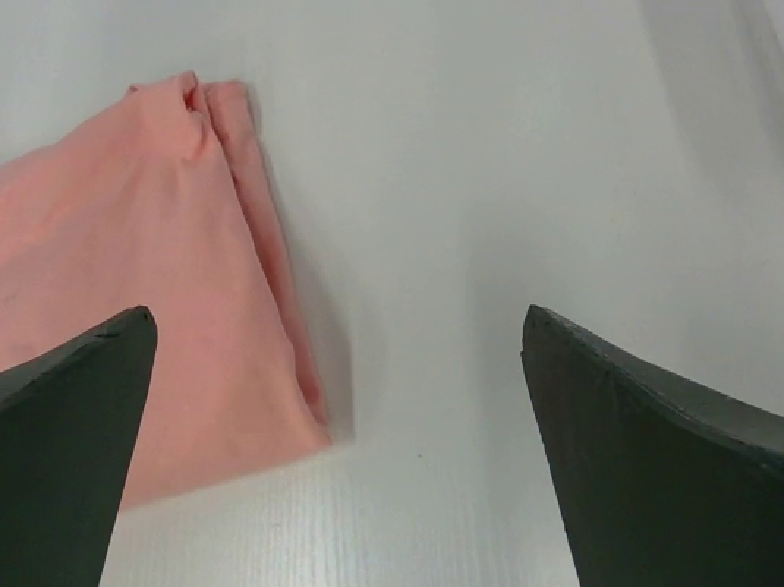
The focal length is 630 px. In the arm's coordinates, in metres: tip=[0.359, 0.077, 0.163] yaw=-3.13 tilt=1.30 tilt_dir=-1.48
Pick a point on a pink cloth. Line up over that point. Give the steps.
Pink cloth: at (123, 218)
Going straight down, the gripper lands at: (440, 413)
Offset right in the picture ≈ -0.176 m
Offset up in the picture ≈ 0.118 m
Picture right, in the arm's axes = (cos(yaw), sin(yaw)) = (cos(-3.13), sin(-3.13)) = (-1.000, -0.012)
Picture up, in the arm's axes = (-sin(yaw), cos(yaw)) = (0.012, -1.000)
Move = offset right × picture right + offset up × picture up = -0.176 × (-1.000, -0.012) + 0.118 × (0.012, -1.000) = (0.177, -0.116) m
New position = tip + move = (0.359, 0.077) + (0.177, -0.116) = (0.536, -0.039) m
Length of the move = √(0.177² + (-0.116)²) = 0.212 m
Lined up before the move (within 0.02 m)? 0.212 ≥ 0.02, so no
